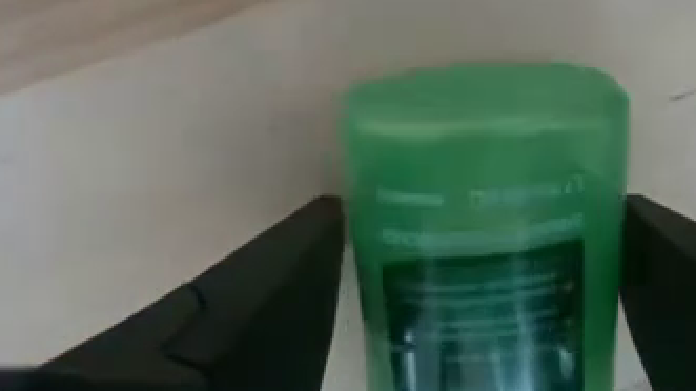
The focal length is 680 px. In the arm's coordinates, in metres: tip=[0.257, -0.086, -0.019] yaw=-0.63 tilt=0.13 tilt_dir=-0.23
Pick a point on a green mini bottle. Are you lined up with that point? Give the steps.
Green mini bottle: pixel (484, 282)
Going straight down, the gripper lands at: (483, 218)
Offset right in the picture ≈ -0.006 m
Offset up in the picture ≈ 0.004 m
Picture right, in the arm's axes = (cos(yaw), sin(yaw)) = (cos(-0.63), sin(-0.63)) = (0.808, -0.589)
Picture up, in the arm's axes = (-sin(yaw), cos(yaw)) = (0.589, 0.808)
Move = offset right · picture right + offset up · picture up = -0.006 · (0.808, -0.589) + 0.004 · (0.589, 0.808) = (-0.002, 0.007) m
Goal = tip + move = (0.257, -0.086) + (-0.002, 0.007) = (0.255, -0.079) m
Length of the move = √((-0.002)² + 0.007²) = 0.007 m
Lined up (within 0.02 m)? 0.007 < 0.02, so yes
